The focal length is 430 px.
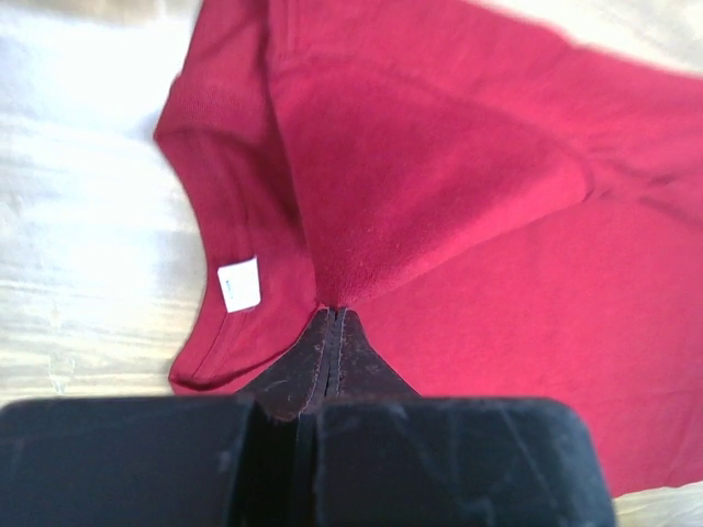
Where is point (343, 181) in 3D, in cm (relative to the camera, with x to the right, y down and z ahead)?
(-0.6, -4.6, 22.6)

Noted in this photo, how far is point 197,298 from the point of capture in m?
0.24

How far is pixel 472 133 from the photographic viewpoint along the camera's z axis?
0.26m

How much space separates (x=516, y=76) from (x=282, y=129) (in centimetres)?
14.4

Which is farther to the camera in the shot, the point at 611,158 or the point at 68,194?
the point at 611,158

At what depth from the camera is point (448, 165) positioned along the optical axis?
247mm

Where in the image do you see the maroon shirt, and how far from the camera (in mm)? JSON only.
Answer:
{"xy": [439, 187], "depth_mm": 242}

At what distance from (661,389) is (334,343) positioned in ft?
1.41

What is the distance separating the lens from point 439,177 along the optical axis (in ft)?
0.80

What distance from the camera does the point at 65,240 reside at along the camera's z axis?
8.29 inches

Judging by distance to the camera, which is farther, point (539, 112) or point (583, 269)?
point (583, 269)

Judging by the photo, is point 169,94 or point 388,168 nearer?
point 169,94

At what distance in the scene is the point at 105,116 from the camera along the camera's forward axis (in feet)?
0.65

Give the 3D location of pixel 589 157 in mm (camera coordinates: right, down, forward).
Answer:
(157, -75, 286)

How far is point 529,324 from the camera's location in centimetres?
32.1

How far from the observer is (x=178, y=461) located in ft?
0.10

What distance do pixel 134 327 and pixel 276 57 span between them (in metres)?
0.16

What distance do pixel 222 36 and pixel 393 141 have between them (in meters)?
0.10
